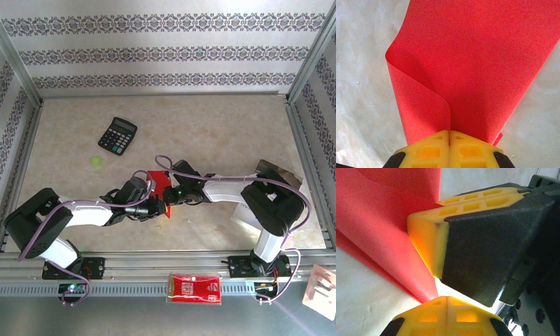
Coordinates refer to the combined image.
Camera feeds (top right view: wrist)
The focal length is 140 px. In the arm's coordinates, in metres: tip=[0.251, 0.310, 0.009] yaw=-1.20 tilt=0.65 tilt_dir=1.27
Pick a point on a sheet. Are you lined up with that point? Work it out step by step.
Sheet: at (476, 70)
Where the gripper would land, going straight down: (449, 137)
Gap right in the image ≈ 0.019 m
Gap up in the image ≈ 0.045 m
Image right, in the arm's axes = (cos(yaw), sin(yaw)) = (cos(-1.20), sin(-1.20)) = (0.362, -0.932)
Image up, in the arm's axes = (-sin(yaw), cos(yaw)) = (0.932, 0.362)
Move = gap right × image right + gap up × image up = 0.019 × (0.362, -0.932) + 0.045 × (0.932, 0.362) = (0.049, -0.001) m
Goal = tip + move = (0.251, 0.310) + (0.049, -0.001) = (0.300, 0.309) m
Length of the move = √(0.049² + (-0.001)²) = 0.049 m
Lined up (within 0.02 m)? 0.049 ≥ 0.02, so no
